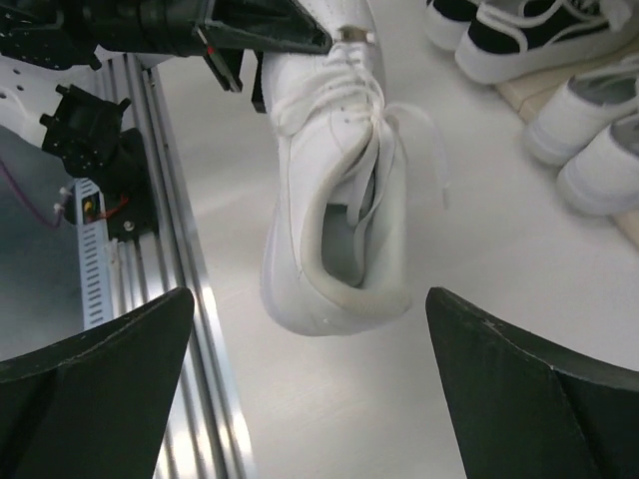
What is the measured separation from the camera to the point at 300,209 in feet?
0.670

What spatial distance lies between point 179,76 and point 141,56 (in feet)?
0.378

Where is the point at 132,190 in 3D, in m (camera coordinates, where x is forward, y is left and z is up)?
(0.557, 0.268, 0.076)

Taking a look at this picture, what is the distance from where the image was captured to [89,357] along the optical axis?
82 millimetres

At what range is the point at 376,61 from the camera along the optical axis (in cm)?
26.4

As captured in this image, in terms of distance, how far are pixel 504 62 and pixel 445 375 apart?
0.469 metres

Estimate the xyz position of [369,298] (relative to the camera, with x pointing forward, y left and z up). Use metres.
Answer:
(0.193, -0.025, -0.028)

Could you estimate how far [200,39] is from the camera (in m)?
0.269

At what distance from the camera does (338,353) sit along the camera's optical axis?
1.376 ft

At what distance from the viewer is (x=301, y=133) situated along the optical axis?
22.6cm

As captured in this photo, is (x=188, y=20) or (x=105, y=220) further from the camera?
(x=105, y=220)

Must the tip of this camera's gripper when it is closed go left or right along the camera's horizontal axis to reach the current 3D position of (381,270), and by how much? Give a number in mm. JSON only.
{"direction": "right", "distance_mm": 37}

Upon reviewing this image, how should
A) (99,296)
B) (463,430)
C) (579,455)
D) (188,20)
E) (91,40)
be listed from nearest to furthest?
1. (579,455)
2. (463,430)
3. (188,20)
4. (91,40)
5. (99,296)

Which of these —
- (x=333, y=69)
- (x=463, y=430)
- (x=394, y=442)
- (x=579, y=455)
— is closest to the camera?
(x=579, y=455)

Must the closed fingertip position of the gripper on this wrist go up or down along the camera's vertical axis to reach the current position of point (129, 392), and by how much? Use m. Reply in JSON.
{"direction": "down", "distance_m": 0.018}

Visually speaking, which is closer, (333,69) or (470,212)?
(333,69)

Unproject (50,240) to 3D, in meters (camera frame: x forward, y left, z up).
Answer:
(0.559, 0.389, 0.003)

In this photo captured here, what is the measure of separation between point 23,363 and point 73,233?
0.565 m

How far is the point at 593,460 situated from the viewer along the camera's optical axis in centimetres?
6.4

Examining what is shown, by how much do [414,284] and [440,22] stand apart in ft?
1.150

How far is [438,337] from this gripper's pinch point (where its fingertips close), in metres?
0.049

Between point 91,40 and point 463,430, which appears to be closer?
point 463,430

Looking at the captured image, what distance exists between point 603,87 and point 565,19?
0.116m

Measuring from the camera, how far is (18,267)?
54.8cm

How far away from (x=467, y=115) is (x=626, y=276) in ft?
0.878

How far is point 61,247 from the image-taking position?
550mm

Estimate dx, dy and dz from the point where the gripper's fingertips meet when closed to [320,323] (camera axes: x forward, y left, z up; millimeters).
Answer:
(50, -5, -21)
